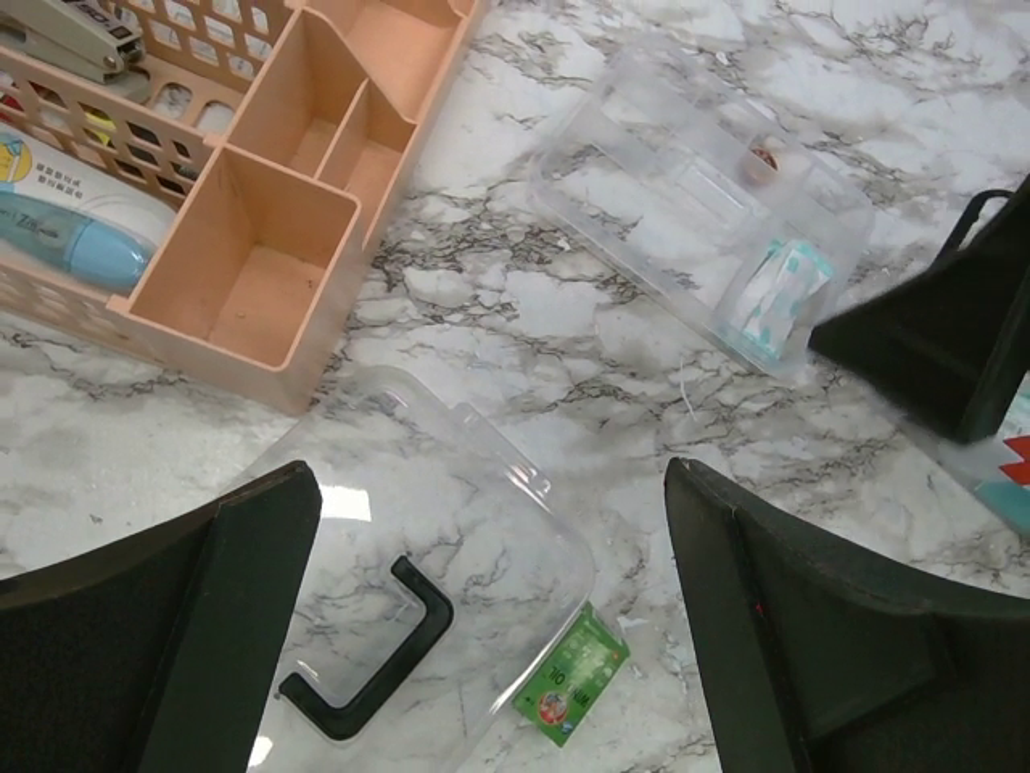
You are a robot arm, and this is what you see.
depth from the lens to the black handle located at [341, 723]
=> 27.9 centimetres
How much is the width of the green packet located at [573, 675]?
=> 3.2 centimetres
